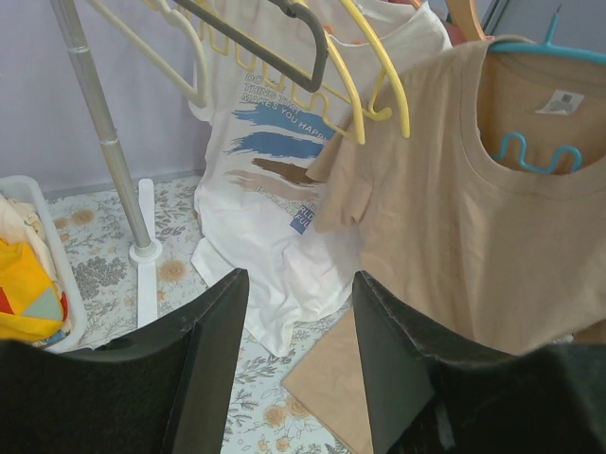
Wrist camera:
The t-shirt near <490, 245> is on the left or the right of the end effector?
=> Right, no doubt.
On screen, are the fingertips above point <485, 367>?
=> Yes.
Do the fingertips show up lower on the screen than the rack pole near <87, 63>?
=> Yes.
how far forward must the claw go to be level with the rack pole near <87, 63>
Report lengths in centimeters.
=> 31.0 centimeters along the approach axis.
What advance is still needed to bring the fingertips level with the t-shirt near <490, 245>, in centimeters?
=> 17.5 centimeters more.
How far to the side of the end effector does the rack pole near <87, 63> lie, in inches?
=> Should be 9.1 inches left.
